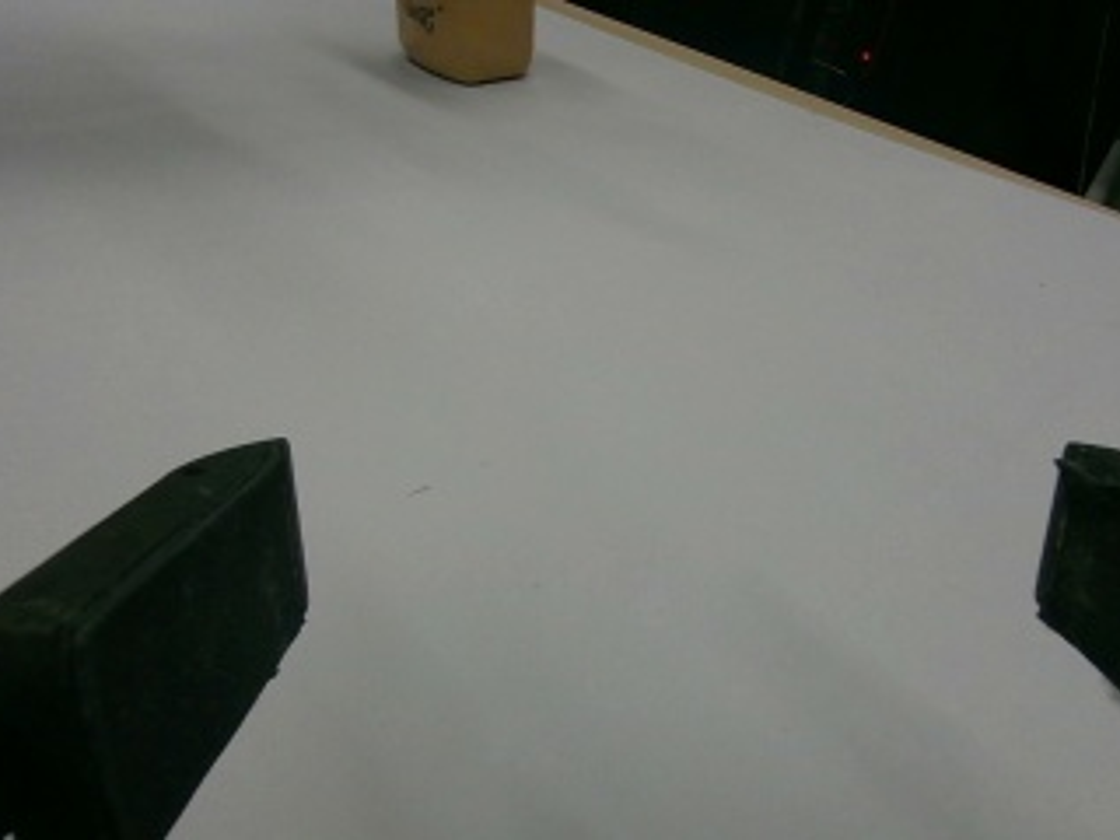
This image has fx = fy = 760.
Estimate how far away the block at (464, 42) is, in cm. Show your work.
True span ≈ 7.7 cm
Edges: (400, 42), (533, 42)
Span in pixels = 533 - 400 = 133 px
Distance from the camera = focal length * true span / span in pixels = 760 * 7.7 / 133 = 44.0 cm
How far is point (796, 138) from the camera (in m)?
0.436
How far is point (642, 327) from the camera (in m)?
0.267
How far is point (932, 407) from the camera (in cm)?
25.1
